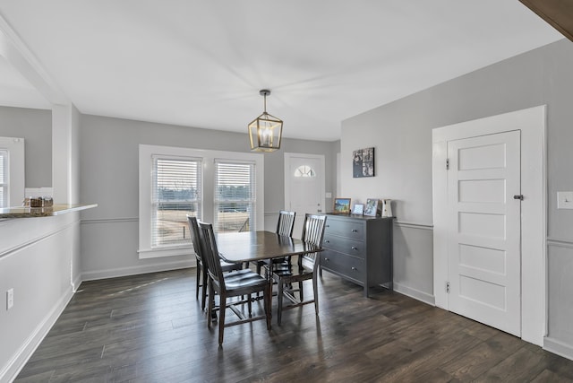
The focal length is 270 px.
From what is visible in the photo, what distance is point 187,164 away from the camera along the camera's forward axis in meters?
4.65

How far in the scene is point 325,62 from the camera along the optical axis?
2469 millimetres

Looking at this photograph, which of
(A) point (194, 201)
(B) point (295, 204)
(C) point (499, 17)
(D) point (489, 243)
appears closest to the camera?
(C) point (499, 17)

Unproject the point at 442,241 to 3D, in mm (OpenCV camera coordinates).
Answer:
(1703, 547, 2988)

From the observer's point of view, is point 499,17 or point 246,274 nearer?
point 499,17

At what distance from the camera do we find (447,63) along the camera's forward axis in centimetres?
253

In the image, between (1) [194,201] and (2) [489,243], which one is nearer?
(2) [489,243]

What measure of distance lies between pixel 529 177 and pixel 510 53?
1.08 meters

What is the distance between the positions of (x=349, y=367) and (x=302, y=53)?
8.16 feet

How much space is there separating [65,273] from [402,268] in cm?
402

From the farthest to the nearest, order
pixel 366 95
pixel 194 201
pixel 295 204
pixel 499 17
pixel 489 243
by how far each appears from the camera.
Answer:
1. pixel 295 204
2. pixel 194 201
3. pixel 366 95
4. pixel 489 243
5. pixel 499 17

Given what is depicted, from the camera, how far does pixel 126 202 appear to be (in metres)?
4.25

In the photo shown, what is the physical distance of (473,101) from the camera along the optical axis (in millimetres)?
2713

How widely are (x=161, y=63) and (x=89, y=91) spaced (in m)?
1.26

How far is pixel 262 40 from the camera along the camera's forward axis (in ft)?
6.89

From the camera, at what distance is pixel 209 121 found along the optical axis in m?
4.36

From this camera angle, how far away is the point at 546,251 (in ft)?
7.30

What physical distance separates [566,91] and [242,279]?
3.12 meters

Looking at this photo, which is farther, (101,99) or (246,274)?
(101,99)

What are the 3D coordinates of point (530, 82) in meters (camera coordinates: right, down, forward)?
(2.07, -0.93, 2.33)

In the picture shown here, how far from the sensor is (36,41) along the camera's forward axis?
209cm

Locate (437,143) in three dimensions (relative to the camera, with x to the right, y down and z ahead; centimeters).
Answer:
(167, -52, 303)

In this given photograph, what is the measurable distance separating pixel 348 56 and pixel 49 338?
3.60 meters
